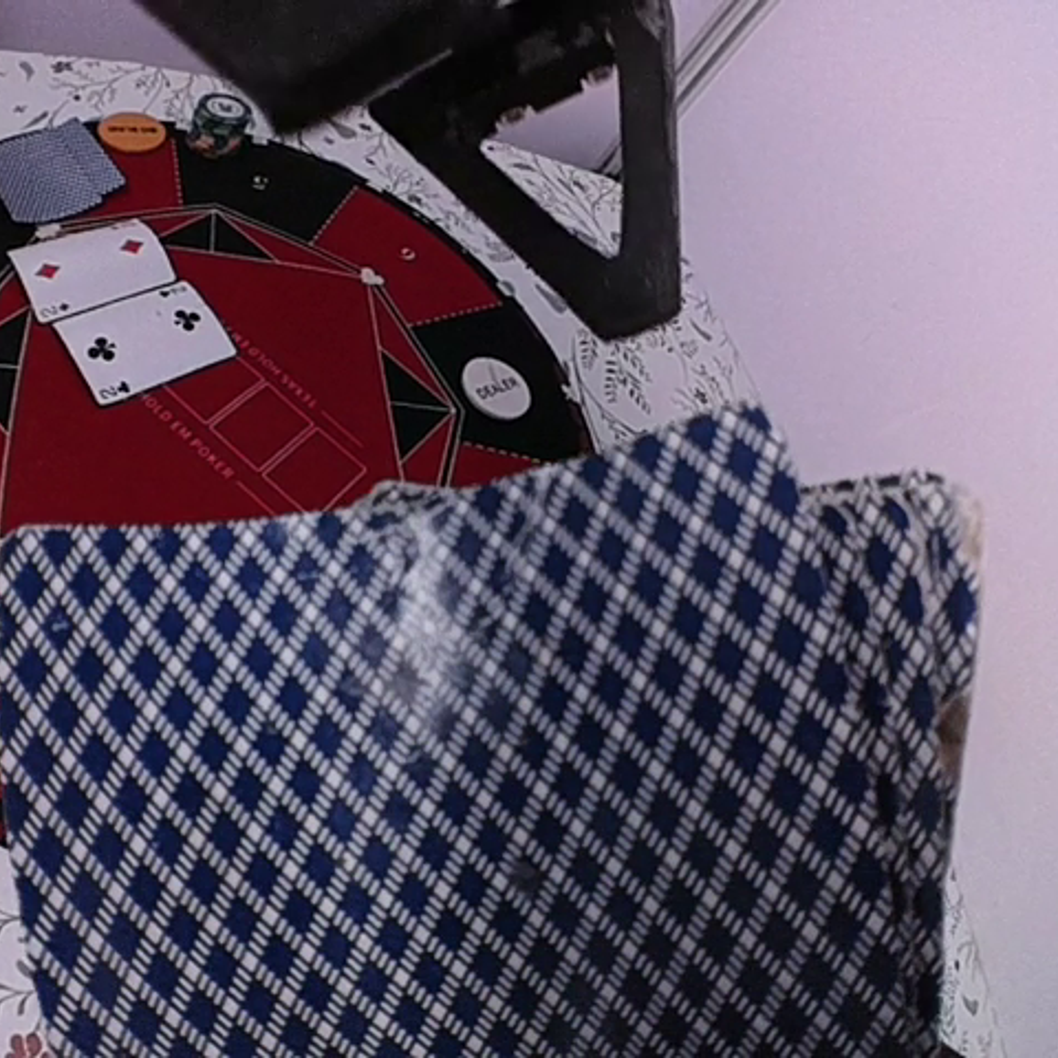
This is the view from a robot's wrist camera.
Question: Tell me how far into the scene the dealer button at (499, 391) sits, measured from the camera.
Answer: 0.46m

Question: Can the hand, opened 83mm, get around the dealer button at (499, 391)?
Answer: yep

